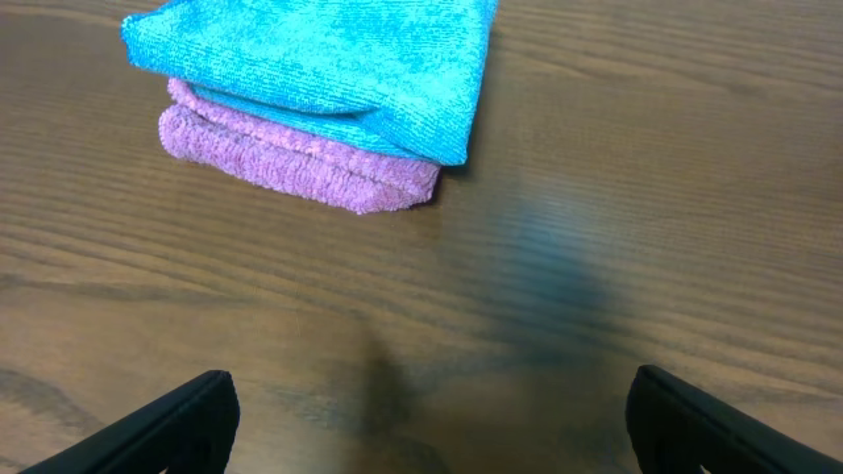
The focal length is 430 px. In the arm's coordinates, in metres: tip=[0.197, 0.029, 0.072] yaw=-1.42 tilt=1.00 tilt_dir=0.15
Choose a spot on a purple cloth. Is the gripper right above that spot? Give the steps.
Purple cloth: at (291, 162)
Where the gripper would land: (420, 434)
Error right in the image ≈ -0.066 m
Error up in the image ≈ 0.122 m
Image right, in the arm's axes = (cos(yaw), sin(yaw)) = (cos(-1.42), sin(-1.42)) = (0.150, -0.989)
Image up, in the arm's axes = (-sin(yaw), cos(yaw)) = (0.989, 0.150)
Move = error right * image right + error up * image up = -0.066 * (0.150, -0.989) + 0.122 * (0.989, 0.150) = (0.111, 0.084) m
New position = tip + move = (0.197, 0.029) + (0.111, 0.084) = (0.308, 0.113) m
Distance to move = sqrt(0.111^2 + 0.084^2) = 0.139 m
Lined up (within 0.02 m)? 0.139 >= 0.02, so no
